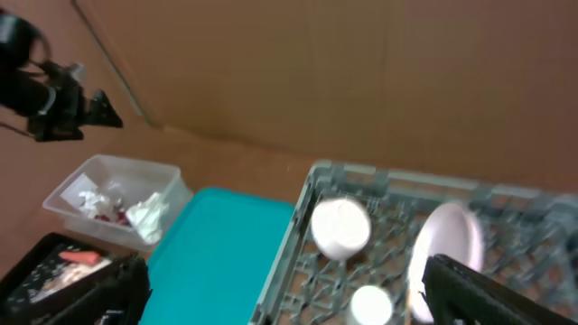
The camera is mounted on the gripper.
quick check: the spot at pixel (25,88) or the spot at pixel (287,193) closer to cam?
The spot at pixel (25,88) is in front.
What's the distance to the spot at pixel (199,230) from the camera position?
The depth is 706 mm.
is the spot at pixel (318,51) nearer to camera compared to the spot at pixel (451,218)
no
Distance, the spot at pixel (554,204) to the spot at pixel (25,88)?
Approximately 873 mm.
depth from camera for the spot at pixel (242,262)
628 mm, roughly.
What is the depth value of the spot at pixel (554,204)?
Its depth is about 509 mm.
